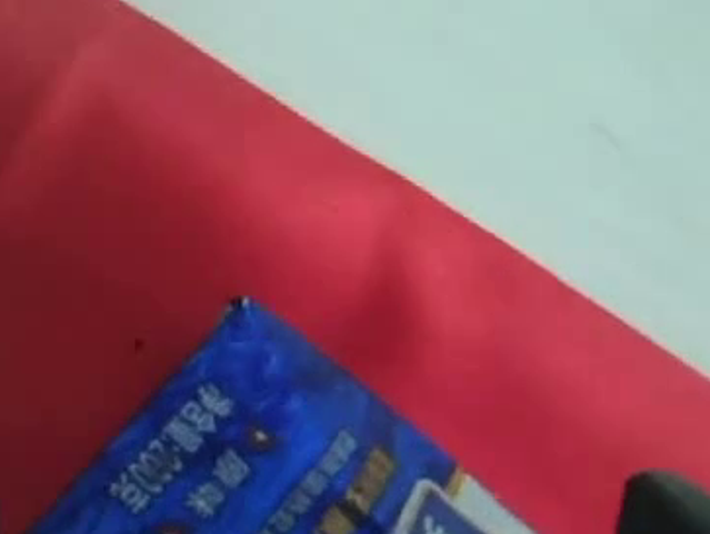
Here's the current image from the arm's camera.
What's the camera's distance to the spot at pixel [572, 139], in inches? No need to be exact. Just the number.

8

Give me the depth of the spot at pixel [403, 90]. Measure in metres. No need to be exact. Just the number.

0.19

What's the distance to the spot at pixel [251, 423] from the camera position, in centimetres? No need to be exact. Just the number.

12

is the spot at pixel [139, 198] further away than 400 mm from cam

No.

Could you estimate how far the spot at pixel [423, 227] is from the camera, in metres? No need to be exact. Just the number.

0.18

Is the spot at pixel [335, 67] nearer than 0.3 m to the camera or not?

Yes.

